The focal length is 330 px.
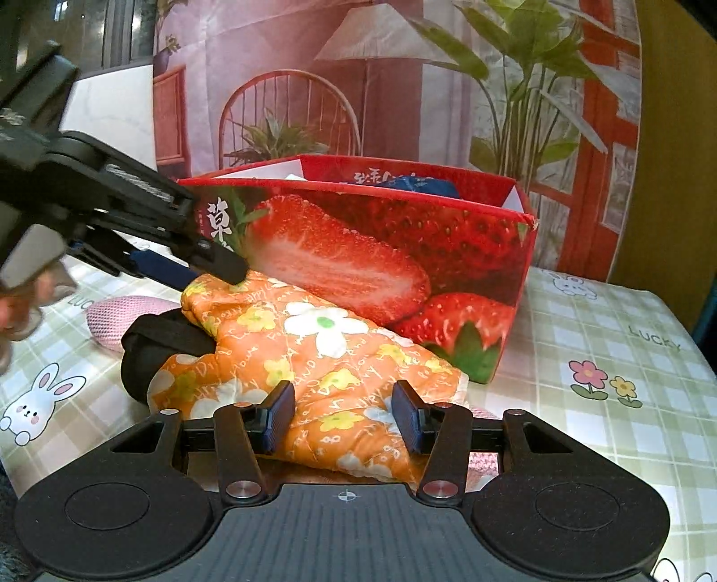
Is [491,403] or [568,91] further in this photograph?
[568,91]

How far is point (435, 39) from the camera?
424mm

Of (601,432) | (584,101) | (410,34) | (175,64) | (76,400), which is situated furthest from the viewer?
(175,64)

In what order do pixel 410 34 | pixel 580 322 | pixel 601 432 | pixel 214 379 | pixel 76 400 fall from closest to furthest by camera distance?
1. pixel 214 379
2. pixel 601 432
3. pixel 76 400
4. pixel 580 322
5. pixel 410 34

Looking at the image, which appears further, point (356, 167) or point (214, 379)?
point (356, 167)

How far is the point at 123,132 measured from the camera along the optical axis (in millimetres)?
878

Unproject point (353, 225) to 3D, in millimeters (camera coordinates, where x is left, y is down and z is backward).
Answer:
(-8, -59, -224)

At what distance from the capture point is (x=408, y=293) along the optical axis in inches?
9.04

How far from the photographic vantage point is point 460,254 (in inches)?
7.85

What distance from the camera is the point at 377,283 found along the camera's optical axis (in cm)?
23.7

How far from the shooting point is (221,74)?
2.157ft

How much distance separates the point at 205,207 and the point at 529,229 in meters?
0.26

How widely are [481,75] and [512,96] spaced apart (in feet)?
0.21

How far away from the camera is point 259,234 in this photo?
26.4cm

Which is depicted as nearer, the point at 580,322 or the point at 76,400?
the point at 76,400

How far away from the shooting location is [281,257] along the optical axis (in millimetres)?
266

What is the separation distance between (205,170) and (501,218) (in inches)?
34.61

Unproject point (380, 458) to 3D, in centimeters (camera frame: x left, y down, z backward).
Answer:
(-1.5, 5.7, -12.0)

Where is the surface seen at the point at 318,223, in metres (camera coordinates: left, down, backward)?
(0.017, -0.064, -0.235)

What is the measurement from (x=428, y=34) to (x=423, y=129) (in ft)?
0.63

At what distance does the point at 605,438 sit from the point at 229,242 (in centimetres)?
34.9

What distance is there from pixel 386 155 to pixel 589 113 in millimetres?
390

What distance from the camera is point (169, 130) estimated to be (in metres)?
0.82
